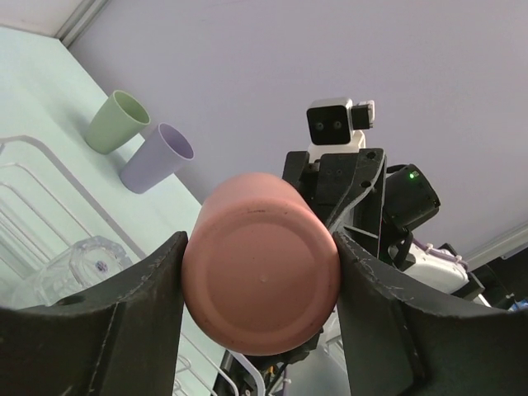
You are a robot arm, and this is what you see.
**I need the length of the sage green cup seen at (121, 117). [centimetres] Return JSON.**
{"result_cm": 12}

**What distance separates the sage green cup seen at (121, 117) from the camera in centimetres? Return JSON.**
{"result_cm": 55}

